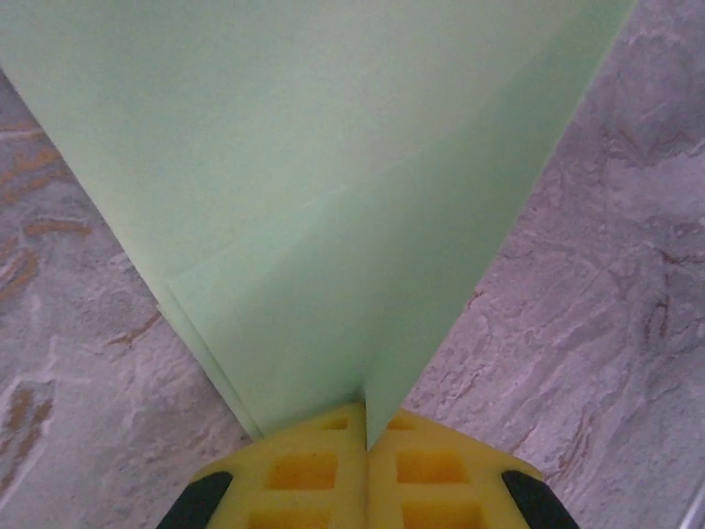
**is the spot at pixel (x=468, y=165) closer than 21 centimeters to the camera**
yes

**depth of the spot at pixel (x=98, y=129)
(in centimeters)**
6.7

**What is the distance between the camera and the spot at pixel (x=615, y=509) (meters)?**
0.147

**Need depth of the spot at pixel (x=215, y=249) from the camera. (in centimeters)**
7.7

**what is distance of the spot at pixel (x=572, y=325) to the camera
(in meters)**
0.126

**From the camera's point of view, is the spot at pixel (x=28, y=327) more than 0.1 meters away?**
no

